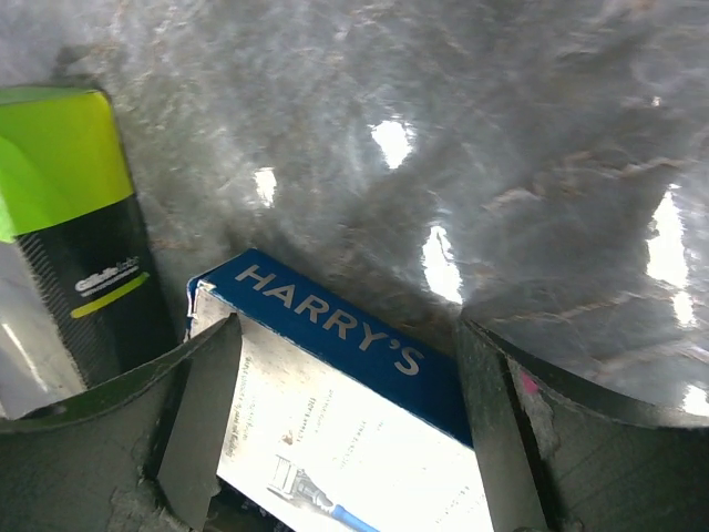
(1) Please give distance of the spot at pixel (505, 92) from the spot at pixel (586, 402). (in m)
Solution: Straight line: 0.08 m.
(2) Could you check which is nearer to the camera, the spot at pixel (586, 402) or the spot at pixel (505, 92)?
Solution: The closer one is the spot at pixel (586, 402).
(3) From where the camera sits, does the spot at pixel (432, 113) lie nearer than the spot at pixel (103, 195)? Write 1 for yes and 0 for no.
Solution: 1
